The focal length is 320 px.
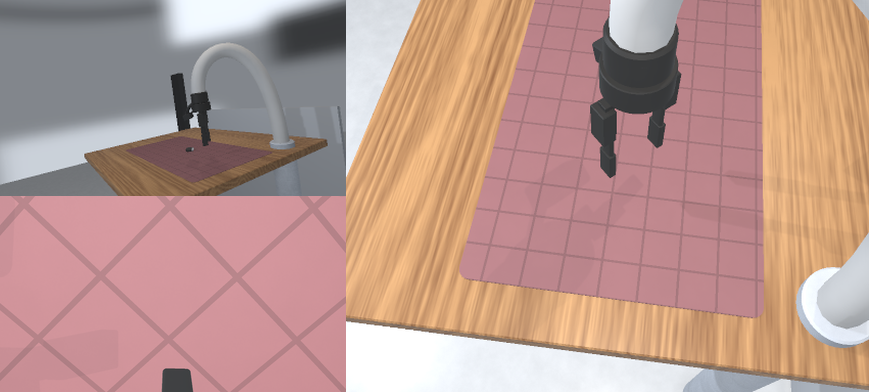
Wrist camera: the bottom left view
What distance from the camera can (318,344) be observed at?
6.54 inches

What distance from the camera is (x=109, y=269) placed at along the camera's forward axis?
154 mm

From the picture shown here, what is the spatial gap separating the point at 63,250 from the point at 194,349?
8.1cm

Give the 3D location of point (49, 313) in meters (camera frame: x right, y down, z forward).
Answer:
(-0.061, 0.010, 0.160)

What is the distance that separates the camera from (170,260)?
0.153m

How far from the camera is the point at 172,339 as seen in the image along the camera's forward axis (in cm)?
16.4

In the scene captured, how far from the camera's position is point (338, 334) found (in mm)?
165

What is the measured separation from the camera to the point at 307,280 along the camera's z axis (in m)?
0.156

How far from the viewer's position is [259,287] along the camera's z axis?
157 millimetres

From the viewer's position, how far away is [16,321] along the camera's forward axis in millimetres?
161

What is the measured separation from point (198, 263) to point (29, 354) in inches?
3.87

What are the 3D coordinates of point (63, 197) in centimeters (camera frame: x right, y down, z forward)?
(-4.9, -4.4, 14.4)

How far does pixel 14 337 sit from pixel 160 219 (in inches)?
3.73

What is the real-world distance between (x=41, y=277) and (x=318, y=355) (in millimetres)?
146

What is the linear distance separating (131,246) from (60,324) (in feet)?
0.177

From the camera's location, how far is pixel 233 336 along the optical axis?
0.539 ft

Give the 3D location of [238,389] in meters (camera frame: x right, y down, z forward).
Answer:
(0.035, 0.051, 0.173)

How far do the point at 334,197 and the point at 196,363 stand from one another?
104mm
